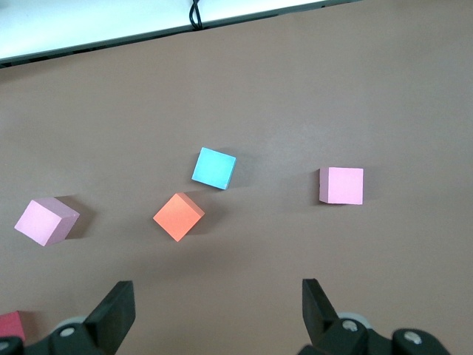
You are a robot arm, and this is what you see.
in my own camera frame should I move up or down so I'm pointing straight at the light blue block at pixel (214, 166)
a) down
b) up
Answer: b) up
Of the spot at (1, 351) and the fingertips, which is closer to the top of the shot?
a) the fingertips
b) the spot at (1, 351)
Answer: a) the fingertips
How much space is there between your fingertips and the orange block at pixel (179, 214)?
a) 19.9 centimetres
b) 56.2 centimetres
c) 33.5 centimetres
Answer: c) 33.5 centimetres
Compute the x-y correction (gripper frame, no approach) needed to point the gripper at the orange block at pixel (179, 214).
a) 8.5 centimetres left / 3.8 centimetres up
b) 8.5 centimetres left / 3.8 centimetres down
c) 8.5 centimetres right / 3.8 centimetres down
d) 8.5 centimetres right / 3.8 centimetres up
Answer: b) 8.5 centimetres left / 3.8 centimetres down
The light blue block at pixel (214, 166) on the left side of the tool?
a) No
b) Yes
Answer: b) Yes
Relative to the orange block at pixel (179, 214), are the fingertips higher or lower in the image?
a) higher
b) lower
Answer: b) lower
